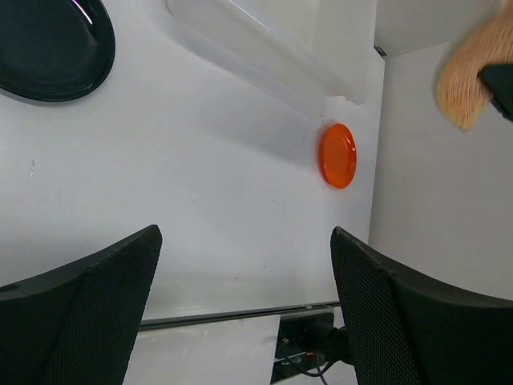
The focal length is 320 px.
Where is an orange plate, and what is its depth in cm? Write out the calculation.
Location: (337, 146)
Edge pixels: (338, 123), (338, 188)
Size in the image = 188 - 123 = 65 px
Physical size ~ 14.8 cm
Depth = focal length * physical size / size in the image = 320 * 14.8 / 65 = 72.9 cm
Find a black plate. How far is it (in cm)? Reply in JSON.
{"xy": [58, 43], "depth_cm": 31.9}
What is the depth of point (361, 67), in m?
0.581
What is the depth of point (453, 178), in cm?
78.3
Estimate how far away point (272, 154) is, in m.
0.576
